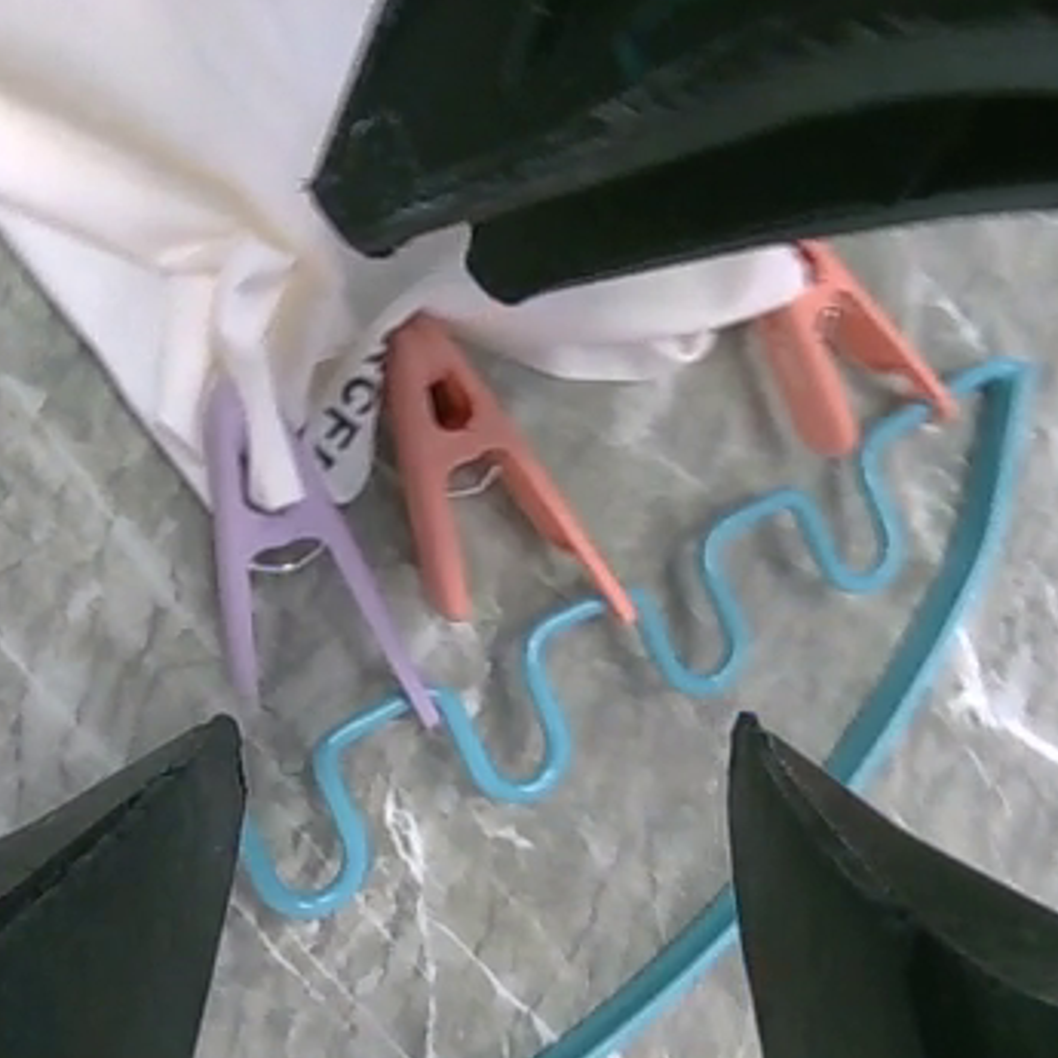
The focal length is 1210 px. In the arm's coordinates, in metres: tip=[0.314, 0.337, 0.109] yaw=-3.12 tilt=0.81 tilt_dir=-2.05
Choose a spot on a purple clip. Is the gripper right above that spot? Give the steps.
Purple clip: pixel (240, 529)
Going straight down, the gripper lands at: (271, 619)
Error right in the picture ≈ -0.011 m
Error up in the picture ≈ 0.021 m
Picture right, in the arm's axes = (cos(yaw), sin(yaw)) = (cos(-3.12), sin(-3.12)) = (-1.000, -0.022)
Picture up, in the arm's axes = (-sin(yaw), cos(yaw)) = (0.022, -1.000)
Move = error right × picture right + error up × picture up = -0.011 × (-1.000, -0.022) + 0.021 × (0.022, -1.000) = (0.011, -0.021) m
Target = tip + move = (0.314, 0.337) + (0.011, -0.021) = (0.325, 0.316) m
Length of the move = √(0.011² + (-0.021)²) = 0.024 m
Lined up (within 0.02 m)? 0.024 ≥ 0.02, so no
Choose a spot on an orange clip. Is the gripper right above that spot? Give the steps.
Orange clip: pixel (835, 314)
Going straight down, the gripper lands at: (271, 619)
Error right in the picture ≈ 0.128 m
Error up in the picture ≈ 0.060 m
Picture right, in the arm's axes = (cos(yaw), sin(yaw)) = (cos(-3.12), sin(-3.12)) = (-1.000, -0.022)
Picture up, in the arm's axes = (-sin(yaw), cos(yaw)) = (0.022, -1.000)
Move = error right × picture right + error up × picture up = 0.128 × (-1.000, -0.022) + 0.060 × (0.022, -1.000) = (-0.127, -0.063) m
Target = tip + move = (0.314, 0.337) + (-0.127, -0.063) = (0.187, 0.274) m
Length of the move = √((-0.127)² + (-0.063)²) = 0.142 m
Lined up (within 0.02 m)? 0.142 ≥ 0.02, so no
